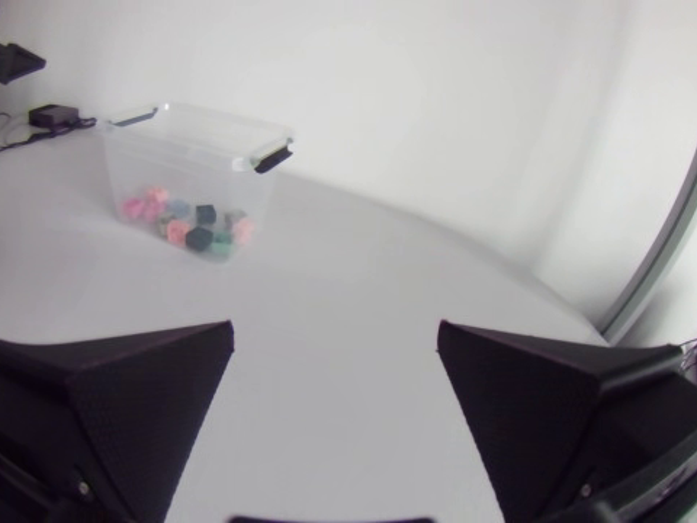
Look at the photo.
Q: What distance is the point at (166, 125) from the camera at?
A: About 19.8 in from the camera.
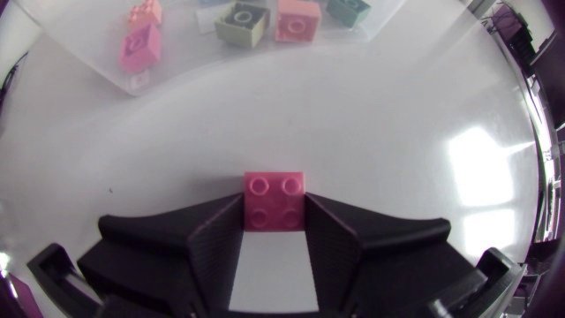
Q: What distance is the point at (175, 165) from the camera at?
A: About 4.6 in from the camera.
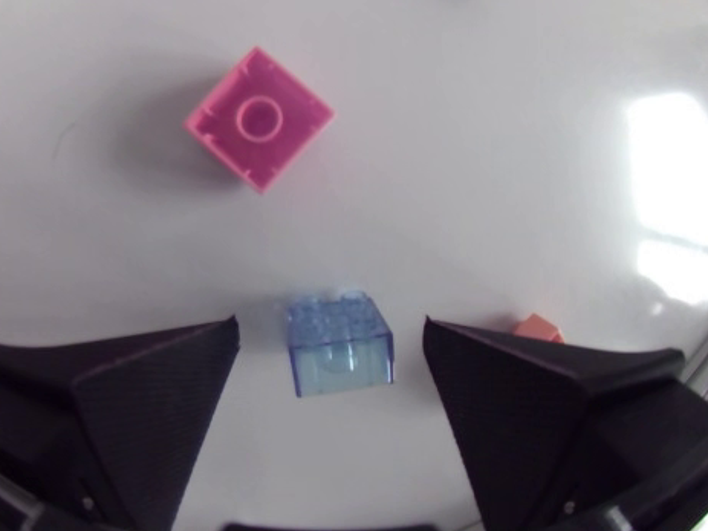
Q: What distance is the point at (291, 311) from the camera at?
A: About 4.8 in from the camera.
